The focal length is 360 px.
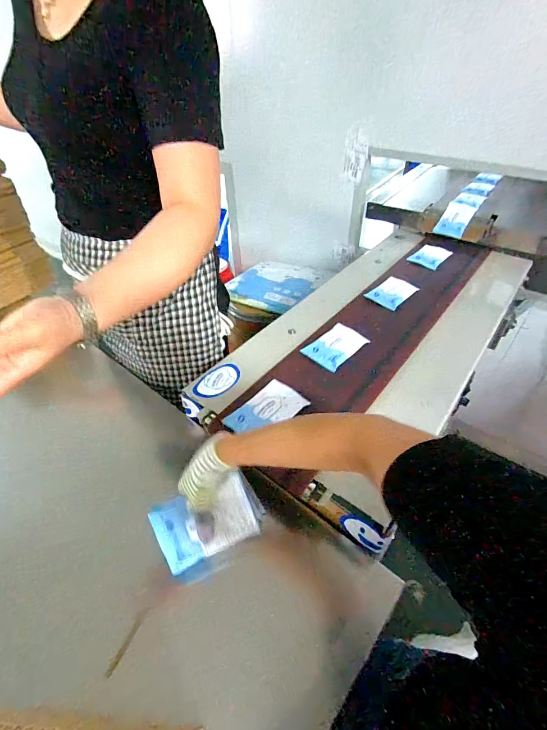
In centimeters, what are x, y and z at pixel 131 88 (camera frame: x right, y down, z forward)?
(-21.5, -41.9, 53.7)

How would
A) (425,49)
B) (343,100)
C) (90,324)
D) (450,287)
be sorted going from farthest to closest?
(343,100) > (425,49) > (450,287) > (90,324)

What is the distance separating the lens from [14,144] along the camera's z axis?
1.034 meters

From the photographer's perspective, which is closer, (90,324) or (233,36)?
(90,324)

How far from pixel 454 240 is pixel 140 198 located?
119.7 cm

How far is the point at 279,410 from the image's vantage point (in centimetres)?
61.7

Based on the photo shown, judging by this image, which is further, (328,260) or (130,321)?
(328,260)

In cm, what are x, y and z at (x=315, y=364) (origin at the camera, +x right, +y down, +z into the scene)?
(8.9, -0.2, 74.6)

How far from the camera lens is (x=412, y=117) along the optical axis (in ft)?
4.107

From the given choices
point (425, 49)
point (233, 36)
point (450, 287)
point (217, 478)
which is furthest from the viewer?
point (233, 36)

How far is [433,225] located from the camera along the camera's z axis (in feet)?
4.632

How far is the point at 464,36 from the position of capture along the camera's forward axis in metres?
1.019

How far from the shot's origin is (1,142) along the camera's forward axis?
3.298ft

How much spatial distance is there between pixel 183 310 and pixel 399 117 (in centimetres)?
114.0

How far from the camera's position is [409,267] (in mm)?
1201

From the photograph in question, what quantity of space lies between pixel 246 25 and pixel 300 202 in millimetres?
782

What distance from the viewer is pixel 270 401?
0.624 meters

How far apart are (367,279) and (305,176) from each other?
841mm

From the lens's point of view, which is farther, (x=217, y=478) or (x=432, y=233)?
(x=432, y=233)

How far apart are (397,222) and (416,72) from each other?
488 millimetres

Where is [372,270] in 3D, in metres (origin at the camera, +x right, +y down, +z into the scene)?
(0.319, -0.303, 1.142)

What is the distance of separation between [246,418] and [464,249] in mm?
1186

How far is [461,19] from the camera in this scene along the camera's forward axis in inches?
40.29
